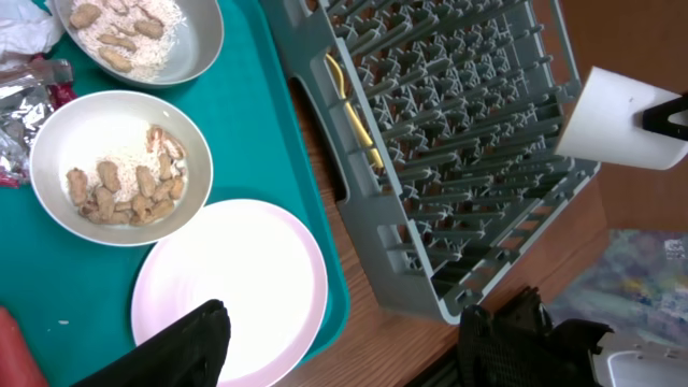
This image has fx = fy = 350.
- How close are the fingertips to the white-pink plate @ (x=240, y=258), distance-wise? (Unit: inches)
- 10.9 in
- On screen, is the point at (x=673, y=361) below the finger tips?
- yes
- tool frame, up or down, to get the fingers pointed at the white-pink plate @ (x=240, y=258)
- down
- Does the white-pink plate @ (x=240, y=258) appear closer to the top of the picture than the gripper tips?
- yes
